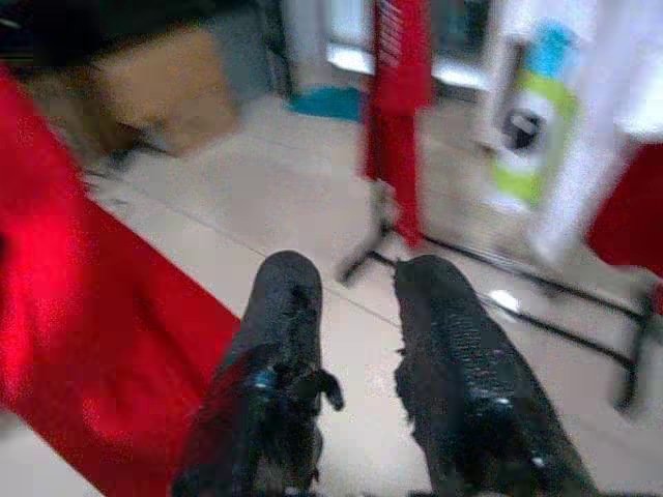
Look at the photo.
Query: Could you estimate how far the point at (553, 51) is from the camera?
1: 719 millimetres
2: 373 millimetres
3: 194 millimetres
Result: 1: 719 millimetres
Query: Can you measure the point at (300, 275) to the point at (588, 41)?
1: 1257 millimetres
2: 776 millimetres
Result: 2: 776 millimetres
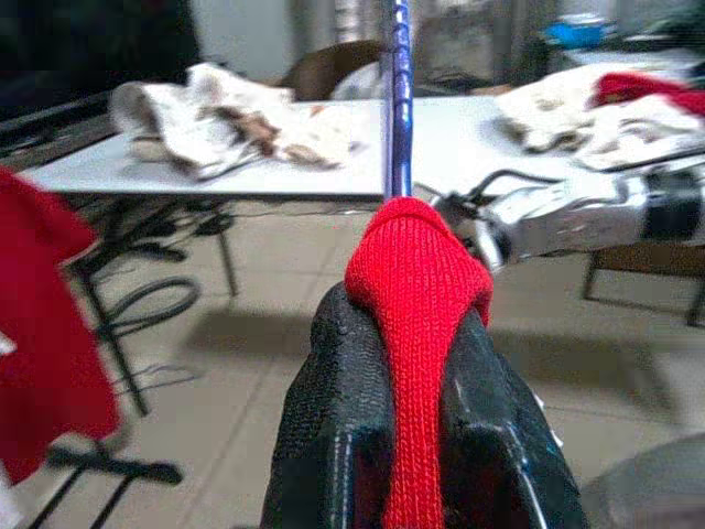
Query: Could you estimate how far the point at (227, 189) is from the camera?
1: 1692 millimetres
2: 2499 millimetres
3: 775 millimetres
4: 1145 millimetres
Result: 3: 775 millimetres
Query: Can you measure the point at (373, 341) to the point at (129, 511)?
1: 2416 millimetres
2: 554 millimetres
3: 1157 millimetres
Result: 3: 1157 millimetres
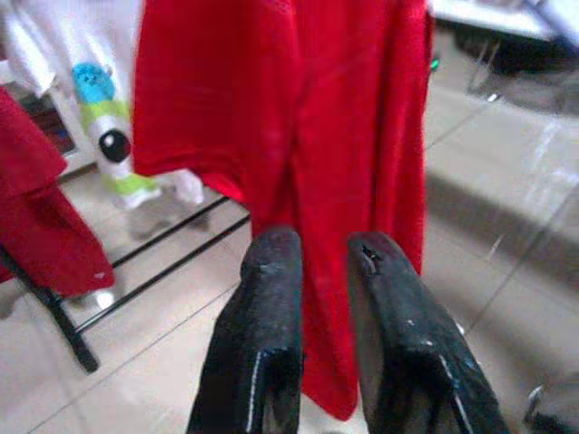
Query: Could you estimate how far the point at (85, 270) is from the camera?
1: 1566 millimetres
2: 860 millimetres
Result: 2: 860 millimetres
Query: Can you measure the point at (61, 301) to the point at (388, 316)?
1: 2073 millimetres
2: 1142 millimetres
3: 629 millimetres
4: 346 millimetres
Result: 2: 1142 millimetres
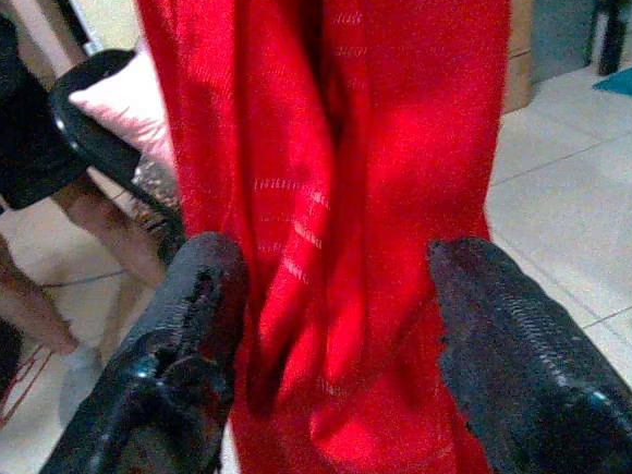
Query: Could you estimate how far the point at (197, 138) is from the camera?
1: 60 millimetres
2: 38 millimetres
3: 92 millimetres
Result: 3: 92 millimetres
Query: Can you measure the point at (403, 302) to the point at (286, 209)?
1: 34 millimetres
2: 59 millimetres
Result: 1: 34 millimetres
